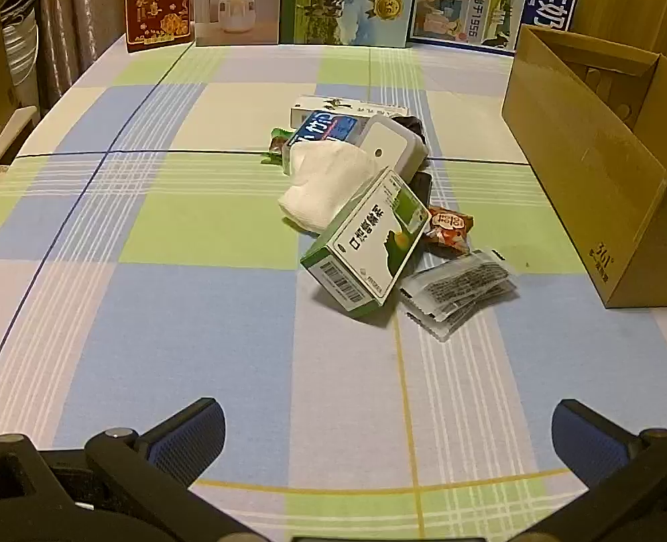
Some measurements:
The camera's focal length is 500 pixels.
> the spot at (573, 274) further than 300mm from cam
Yes
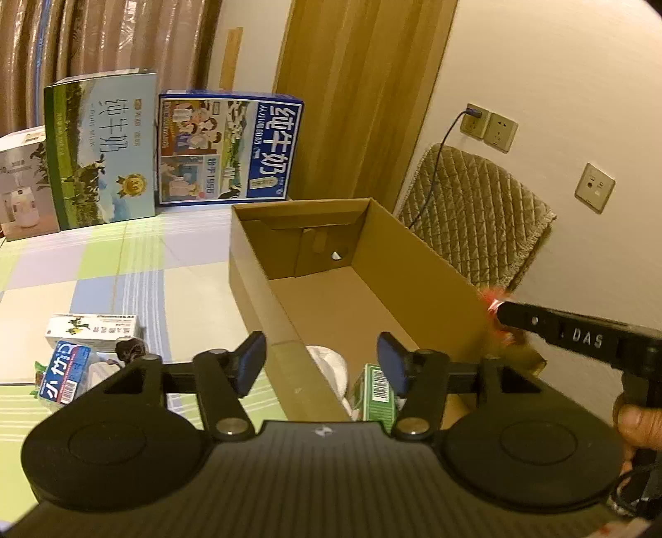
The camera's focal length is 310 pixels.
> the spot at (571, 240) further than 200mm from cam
Yes
